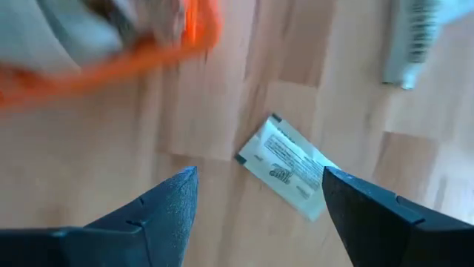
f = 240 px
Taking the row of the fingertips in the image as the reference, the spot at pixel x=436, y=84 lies above it.
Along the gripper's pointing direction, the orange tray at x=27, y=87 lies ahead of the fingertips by 0.8cm.
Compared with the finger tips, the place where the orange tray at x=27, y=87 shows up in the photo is higher.
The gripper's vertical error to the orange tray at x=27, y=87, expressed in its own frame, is 3.8cm up.
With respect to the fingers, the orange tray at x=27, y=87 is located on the left.
